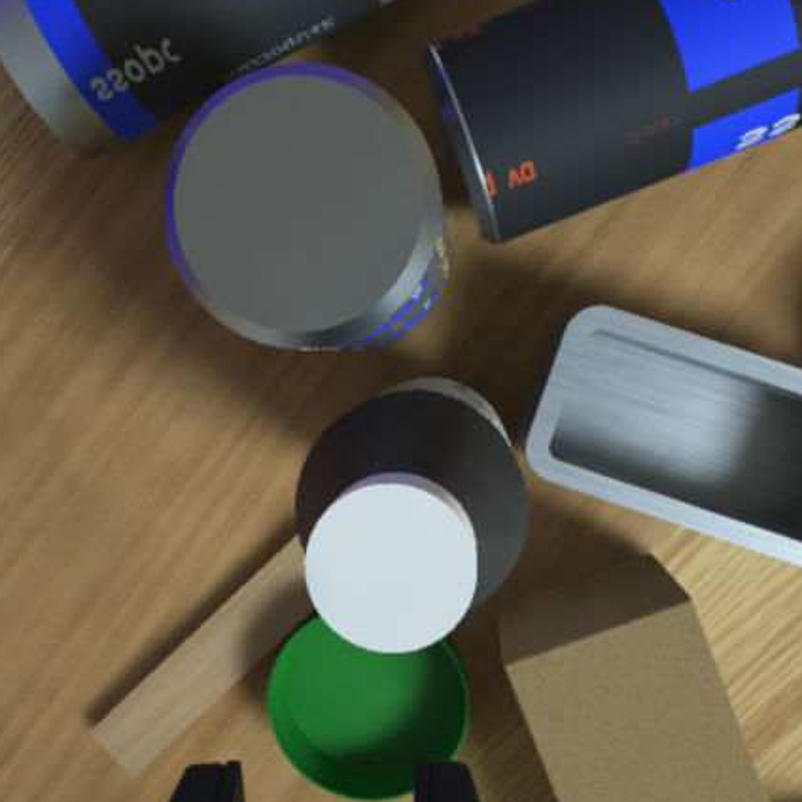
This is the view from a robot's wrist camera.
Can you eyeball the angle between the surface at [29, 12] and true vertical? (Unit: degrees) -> 89°
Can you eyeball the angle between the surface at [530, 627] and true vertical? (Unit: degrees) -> 0°
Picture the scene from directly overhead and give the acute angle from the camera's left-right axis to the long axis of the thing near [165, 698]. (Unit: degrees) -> 44°
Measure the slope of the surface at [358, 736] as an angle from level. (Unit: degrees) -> 0°
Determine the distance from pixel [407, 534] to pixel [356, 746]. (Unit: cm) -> 21.3 cm
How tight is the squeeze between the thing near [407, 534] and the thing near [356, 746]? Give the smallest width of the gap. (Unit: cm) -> 2.9 cm
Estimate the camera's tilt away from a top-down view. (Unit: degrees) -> 6°
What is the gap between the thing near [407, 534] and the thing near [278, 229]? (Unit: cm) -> 1.5 cm
